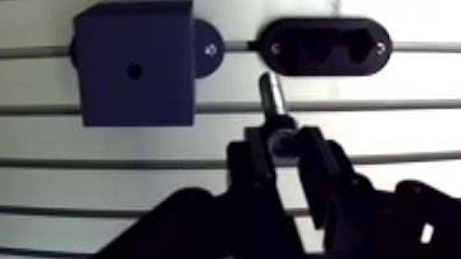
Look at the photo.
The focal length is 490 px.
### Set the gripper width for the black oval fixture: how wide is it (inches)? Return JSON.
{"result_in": 1.7}

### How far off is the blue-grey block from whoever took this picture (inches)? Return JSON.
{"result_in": 12.3}

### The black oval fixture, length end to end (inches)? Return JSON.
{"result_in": 4.4}

